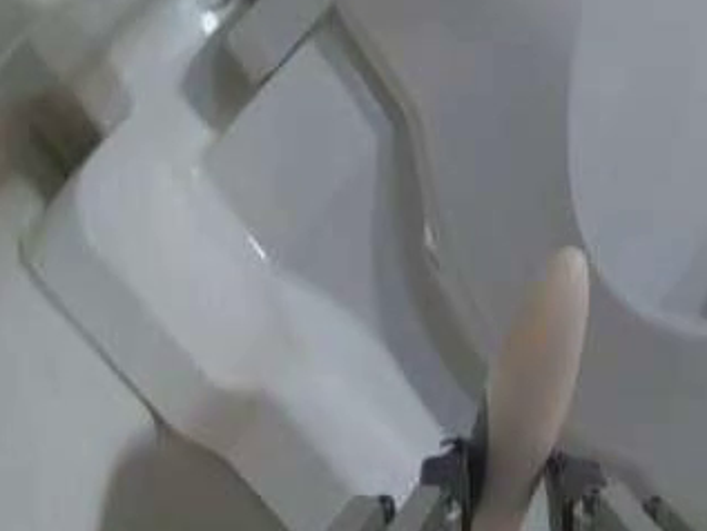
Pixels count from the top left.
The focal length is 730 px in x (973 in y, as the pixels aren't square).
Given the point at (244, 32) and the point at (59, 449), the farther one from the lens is the point at (244, 32).
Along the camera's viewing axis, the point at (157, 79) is 0.358 m out.
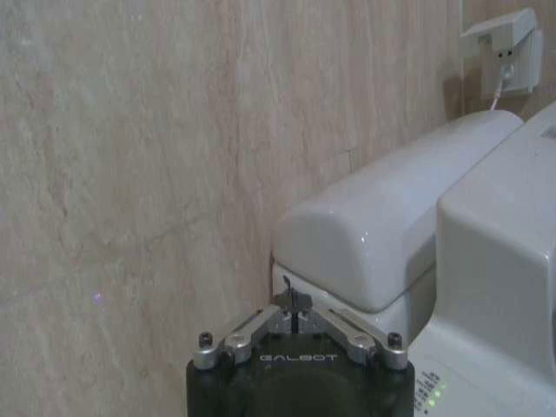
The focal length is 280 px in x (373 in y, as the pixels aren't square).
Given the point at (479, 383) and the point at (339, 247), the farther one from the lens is the point at (339, 247).
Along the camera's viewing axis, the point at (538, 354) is 0.185 m out.
